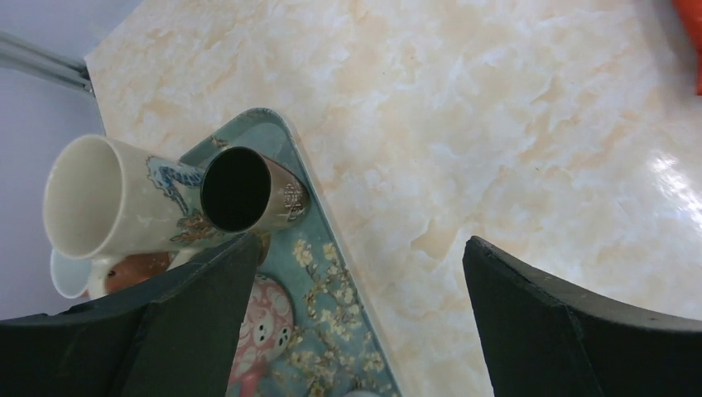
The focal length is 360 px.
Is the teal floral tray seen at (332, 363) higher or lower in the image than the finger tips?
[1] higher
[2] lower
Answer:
[2]
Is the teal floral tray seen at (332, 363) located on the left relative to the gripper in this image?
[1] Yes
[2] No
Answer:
[1]
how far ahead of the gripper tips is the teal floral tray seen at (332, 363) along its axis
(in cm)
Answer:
1.1 centimeters
